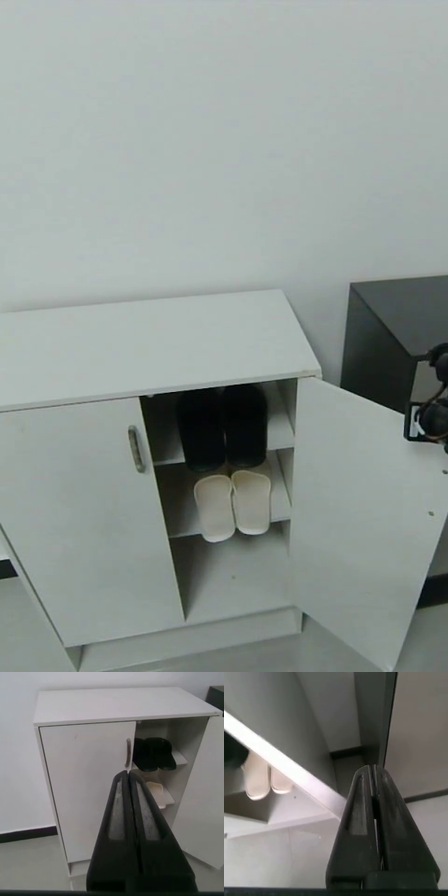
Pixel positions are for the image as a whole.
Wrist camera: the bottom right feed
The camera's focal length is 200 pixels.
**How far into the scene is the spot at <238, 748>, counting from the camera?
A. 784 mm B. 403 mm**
B

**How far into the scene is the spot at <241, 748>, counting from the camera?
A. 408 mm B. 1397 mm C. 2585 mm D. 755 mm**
A

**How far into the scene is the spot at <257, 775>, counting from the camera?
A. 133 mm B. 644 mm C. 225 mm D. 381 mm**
B

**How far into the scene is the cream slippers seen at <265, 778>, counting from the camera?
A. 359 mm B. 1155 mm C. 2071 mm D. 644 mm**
D

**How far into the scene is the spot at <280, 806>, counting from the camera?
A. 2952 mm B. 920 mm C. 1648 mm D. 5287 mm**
B

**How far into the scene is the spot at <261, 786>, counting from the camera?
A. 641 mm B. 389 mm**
A

